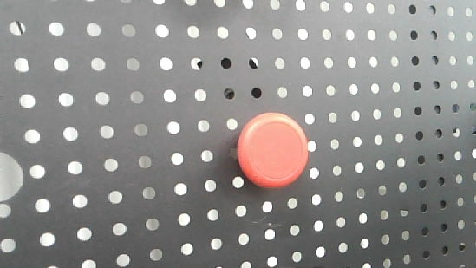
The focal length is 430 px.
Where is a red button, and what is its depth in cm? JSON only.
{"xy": [273, 150], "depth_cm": 22.5}
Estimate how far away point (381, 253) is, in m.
0.282
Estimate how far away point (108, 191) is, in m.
0.215
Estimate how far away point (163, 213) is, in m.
0.226
